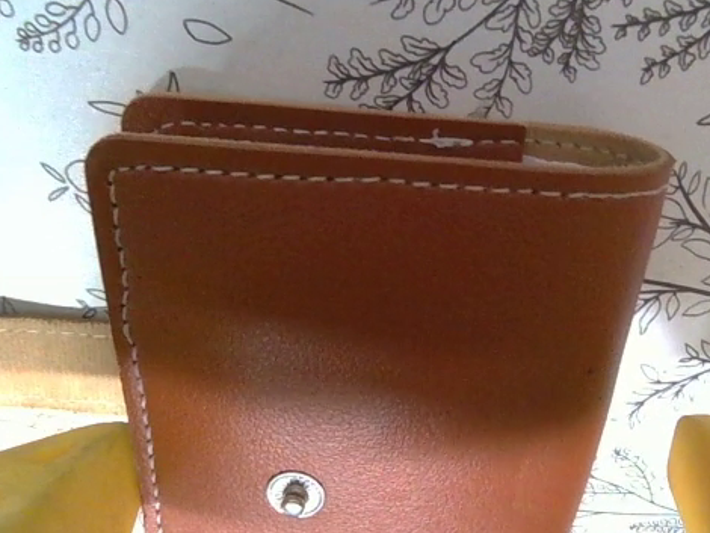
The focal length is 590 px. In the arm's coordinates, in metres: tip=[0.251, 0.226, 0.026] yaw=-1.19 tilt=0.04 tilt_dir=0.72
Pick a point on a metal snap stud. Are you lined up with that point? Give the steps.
Metal snap stud: at (298, 496)
Going straight down, the gripper lands at: (407, 446)
Offset right in the image ≈ -0.017 m
Offset up in the image ≈ -0.003 m
Image right, in the arm's axes = (cos(yaw), sin(yaw)) = (cos(-1.19), sin(-1.19)) = (0.372, -0.928)
Image up, in the arm's axes = (-sin(yaw), cos(yaw)) = (0.928, 0.372)
Move = offset right × image right + offset up × image up = -0.017 × (0.372, -0.928) + (-0.003) × (0.928, 0.372) = (-0.009, 0.015) m
Target = tip + move = (0.251, 0.226) + (-0.009, 0.015) = (0.242, 0.241) m
Length of the move = √((-0.009)² + 0.015²) = 0.017 m
Lined up (within 0.02 m)? 0.017 < 0.02, so yes
